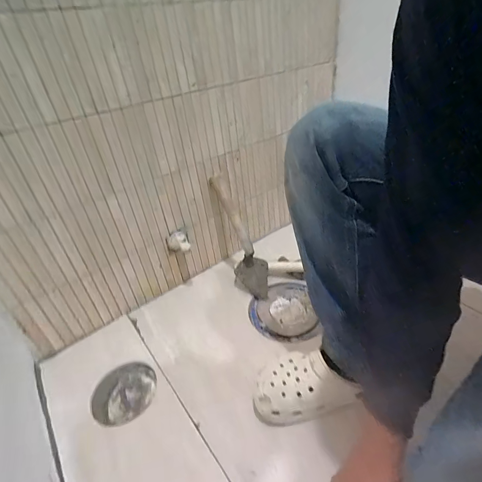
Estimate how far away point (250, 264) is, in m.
0.74
